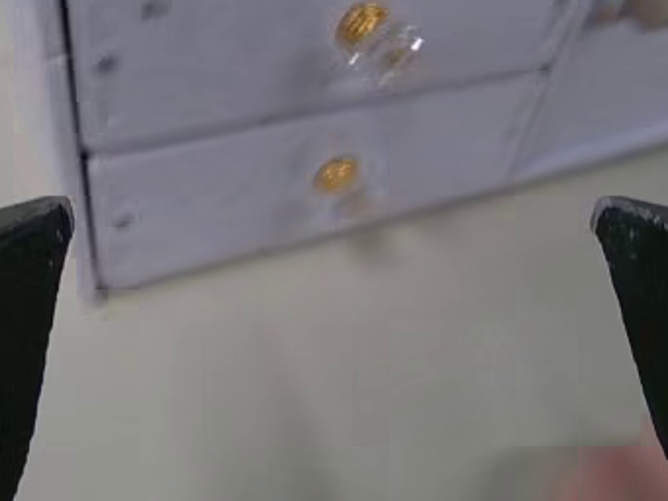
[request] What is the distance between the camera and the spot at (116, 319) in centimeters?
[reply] about 24.2 centimeters
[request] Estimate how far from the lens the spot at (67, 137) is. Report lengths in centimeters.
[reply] about 19.9 centimeters
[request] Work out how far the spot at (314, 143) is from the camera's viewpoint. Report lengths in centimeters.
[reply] about 23.0 centimeters
